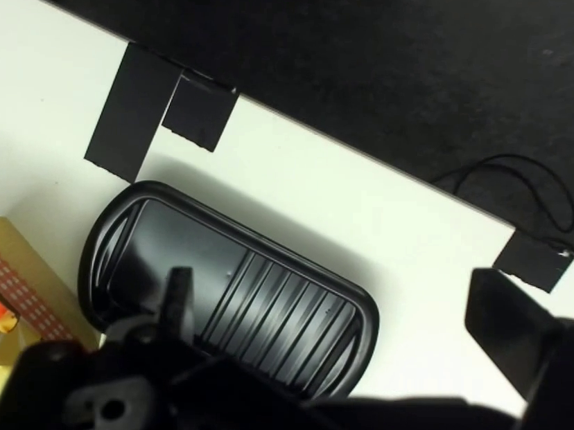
Along the camera's viewing axis, point (173,185) is 0.427 m out.
Along the camera's viewing axis, point (41,280) is 0.427 m out.
Along the camera's viewing axis, point (362,0) is 1.123 m out.
Along the camera's viewing axis, point (252,57) is 1.169 m out.
Along the camera's viewing axis, point (439,341) is 0.444 m out.
Along the camera's viewing axis, point (245,15) is 1.149 m out.
